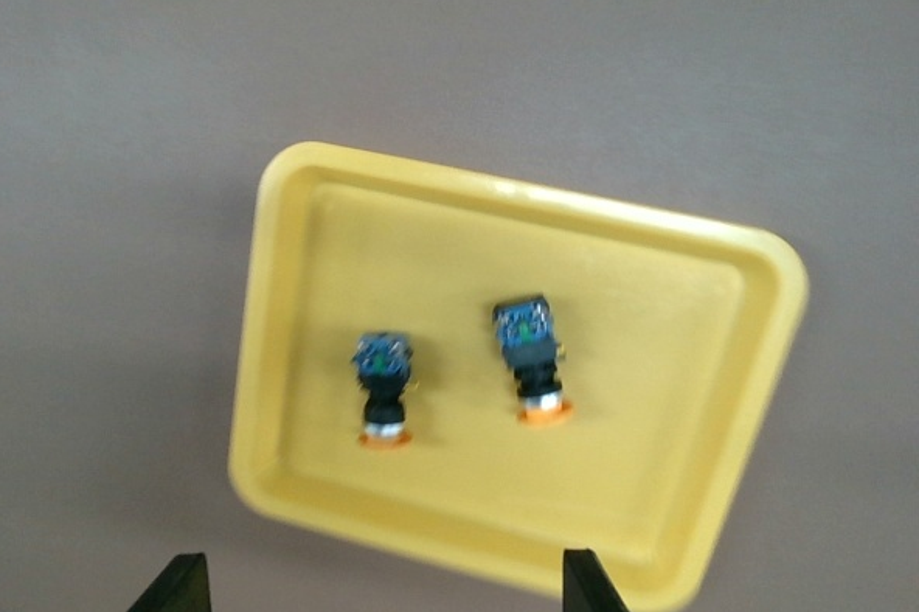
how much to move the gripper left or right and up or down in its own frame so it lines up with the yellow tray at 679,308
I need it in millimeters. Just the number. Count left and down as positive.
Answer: -174, -56
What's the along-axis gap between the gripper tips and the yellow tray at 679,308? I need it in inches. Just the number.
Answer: 8.8
